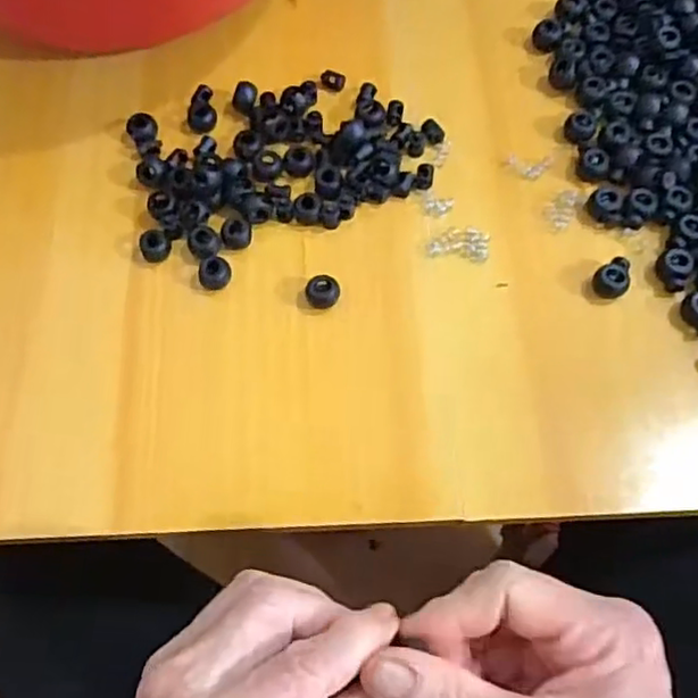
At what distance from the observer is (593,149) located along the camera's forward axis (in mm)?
405

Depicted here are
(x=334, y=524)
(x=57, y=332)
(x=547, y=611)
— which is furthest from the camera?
(x=57, y=332)

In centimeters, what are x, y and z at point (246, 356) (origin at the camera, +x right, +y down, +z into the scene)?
(-5.4, 0.4, 36.4)

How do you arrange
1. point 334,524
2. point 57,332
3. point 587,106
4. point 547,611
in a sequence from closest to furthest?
point 547,611 → point 334,524 → point 57,332 → point 587,106

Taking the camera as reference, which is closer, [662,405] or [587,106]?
[662,405]

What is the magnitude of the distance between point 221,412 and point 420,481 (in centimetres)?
10.4

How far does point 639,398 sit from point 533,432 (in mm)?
57

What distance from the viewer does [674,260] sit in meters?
0.375

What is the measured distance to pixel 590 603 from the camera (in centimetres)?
23.4

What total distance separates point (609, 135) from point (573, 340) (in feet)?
0.419

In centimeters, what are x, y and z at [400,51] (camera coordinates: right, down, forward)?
(3.1, -18.5, 44.7)

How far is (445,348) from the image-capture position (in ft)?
1.195

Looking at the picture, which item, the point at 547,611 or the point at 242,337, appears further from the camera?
the point at 242,337

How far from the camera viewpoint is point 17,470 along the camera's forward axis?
338 mm

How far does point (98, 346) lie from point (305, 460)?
5.02 inches

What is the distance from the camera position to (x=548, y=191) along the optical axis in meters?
0.403

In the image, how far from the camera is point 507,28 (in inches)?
18.09

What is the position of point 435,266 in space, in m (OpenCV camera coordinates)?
(0.046, -0.044, 0.385)

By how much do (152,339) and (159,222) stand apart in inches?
2.66

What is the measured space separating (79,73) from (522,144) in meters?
0.275

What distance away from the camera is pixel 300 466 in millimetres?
338

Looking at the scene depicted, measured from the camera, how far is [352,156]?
1.331 ft

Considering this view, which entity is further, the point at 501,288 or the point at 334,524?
the point at 501,288
